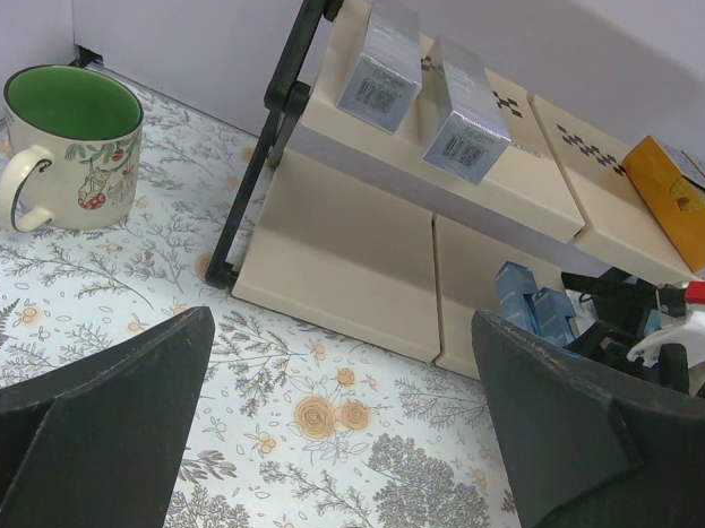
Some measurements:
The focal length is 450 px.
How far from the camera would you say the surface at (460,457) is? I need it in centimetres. 44.1 centimetres
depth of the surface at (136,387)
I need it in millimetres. 96 millimetres
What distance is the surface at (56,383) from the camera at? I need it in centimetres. 8.2 centimetres
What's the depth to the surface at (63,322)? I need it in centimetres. 35.7 centimetres
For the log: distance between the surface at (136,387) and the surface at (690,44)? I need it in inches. 26.8 inches
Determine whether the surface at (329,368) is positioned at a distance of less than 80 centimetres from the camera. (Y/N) Y
